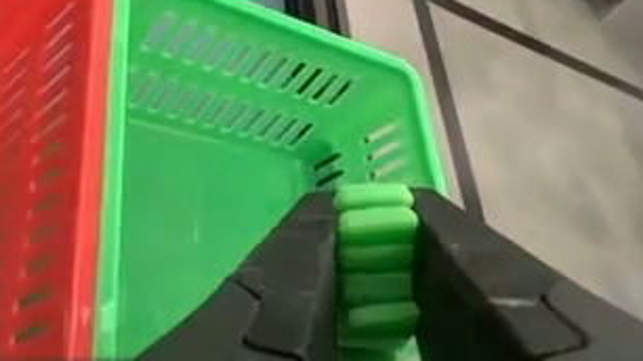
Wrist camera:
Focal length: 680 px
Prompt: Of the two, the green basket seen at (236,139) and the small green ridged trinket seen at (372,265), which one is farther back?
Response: the green basket

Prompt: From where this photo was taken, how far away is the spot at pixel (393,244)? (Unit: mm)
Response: 98 mm

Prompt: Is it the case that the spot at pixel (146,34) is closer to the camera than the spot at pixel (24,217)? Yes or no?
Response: no

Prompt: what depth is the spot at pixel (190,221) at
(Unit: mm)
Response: 222 mm

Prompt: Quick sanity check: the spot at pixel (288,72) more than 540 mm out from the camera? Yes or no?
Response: no

